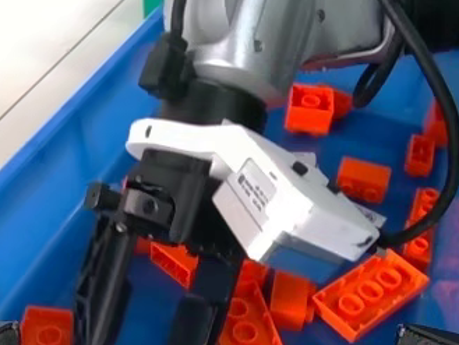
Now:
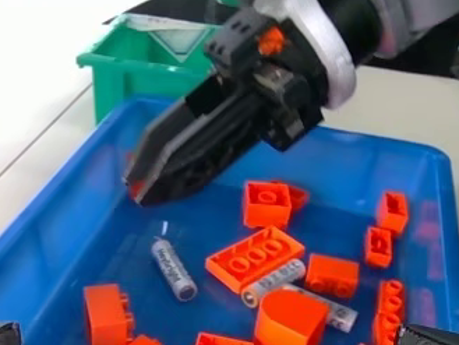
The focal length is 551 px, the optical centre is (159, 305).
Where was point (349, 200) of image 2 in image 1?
[396, 108]
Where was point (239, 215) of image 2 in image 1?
[281, 120]
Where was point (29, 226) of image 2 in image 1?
[72, 118]
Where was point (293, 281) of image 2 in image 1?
hidden
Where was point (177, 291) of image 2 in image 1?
hidden
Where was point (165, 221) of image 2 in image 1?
hidden
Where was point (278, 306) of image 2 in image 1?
hidden
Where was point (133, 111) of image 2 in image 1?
hidden
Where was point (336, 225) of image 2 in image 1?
[380, 133]
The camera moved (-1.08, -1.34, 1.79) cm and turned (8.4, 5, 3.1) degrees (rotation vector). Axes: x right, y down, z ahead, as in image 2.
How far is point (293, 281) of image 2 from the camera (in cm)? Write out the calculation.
In image 1: hidden, so can't triangulate
Depth by eye ≈ 33.4 cm
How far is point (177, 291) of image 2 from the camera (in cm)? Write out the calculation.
In image 1: hidden, so can't triangulate
Depth by eye ≈ 31.5 cm
